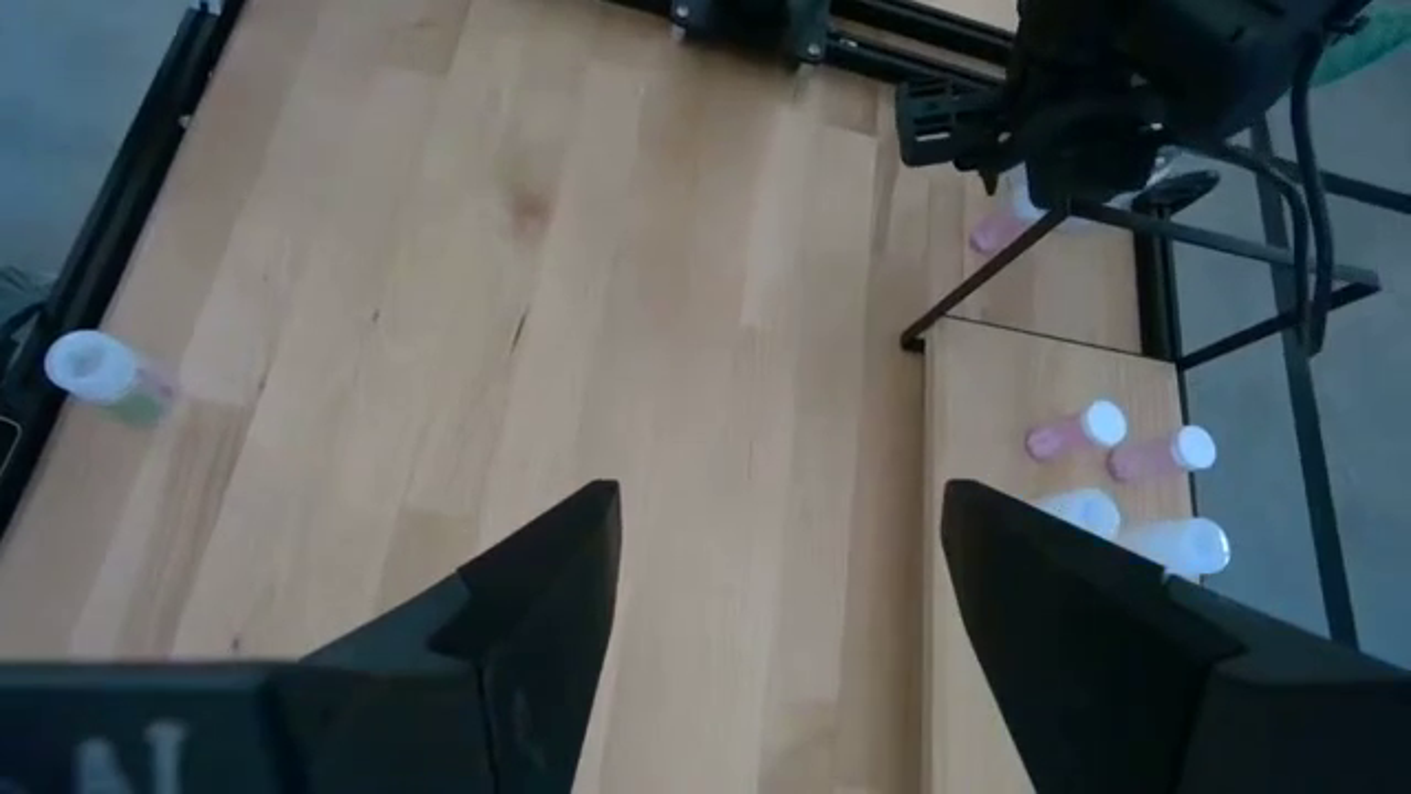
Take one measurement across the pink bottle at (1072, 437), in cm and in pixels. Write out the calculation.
Actual size ≈ 6.4 cm
Endpoints: (1032, 455), (1123, 415)
Apparent size = sqrt((1123 - 1032)^2 + (455 - 415)^2) = 99 px
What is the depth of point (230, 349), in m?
0.428
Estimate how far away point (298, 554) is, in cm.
40.4
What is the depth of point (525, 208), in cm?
49.9
